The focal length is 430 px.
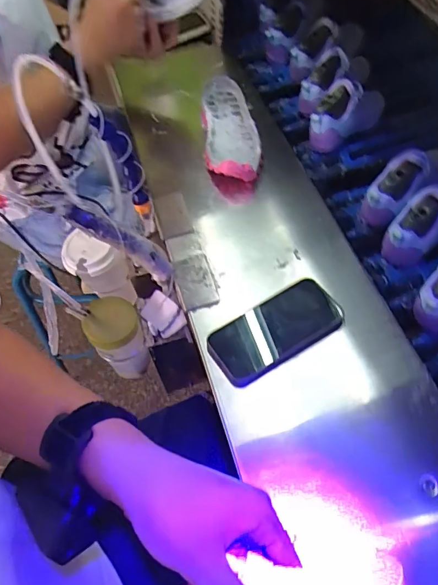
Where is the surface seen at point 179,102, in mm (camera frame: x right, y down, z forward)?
(-76, -370, 916)

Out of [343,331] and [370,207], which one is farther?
[370,207]

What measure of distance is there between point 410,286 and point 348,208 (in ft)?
0.51

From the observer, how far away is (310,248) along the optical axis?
636mm

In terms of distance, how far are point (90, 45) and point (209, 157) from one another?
0.32 metres

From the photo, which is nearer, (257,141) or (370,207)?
(370,207)

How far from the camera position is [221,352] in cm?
50.6

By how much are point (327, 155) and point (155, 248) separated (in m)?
0.40

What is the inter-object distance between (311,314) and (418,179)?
11.14 inches

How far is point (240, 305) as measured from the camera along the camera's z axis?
56.0 cm

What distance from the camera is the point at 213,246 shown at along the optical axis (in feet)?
2.13

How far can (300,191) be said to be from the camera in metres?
0.70

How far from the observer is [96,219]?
51.3cm

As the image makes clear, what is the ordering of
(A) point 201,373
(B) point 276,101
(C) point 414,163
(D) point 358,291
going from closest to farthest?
(D) point 358,291 → (C) point 414,163 → (A) point 201,373 → (B) point 276,101

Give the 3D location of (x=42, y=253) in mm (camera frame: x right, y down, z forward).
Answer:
(-359, -74, 908)

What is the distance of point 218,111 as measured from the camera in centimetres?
83.2

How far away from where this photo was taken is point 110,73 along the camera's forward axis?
105.6 centimetres

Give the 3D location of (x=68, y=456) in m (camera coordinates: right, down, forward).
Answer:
(-0.100, 0.110, 0.275)

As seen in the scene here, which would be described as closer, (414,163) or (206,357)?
(206,357)

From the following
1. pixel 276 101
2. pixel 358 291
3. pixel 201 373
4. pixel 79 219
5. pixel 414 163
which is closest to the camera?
pixel 79 219

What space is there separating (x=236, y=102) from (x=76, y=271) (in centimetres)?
43.2

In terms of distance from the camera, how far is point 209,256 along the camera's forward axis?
632 millimetres

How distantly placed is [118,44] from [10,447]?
762mm
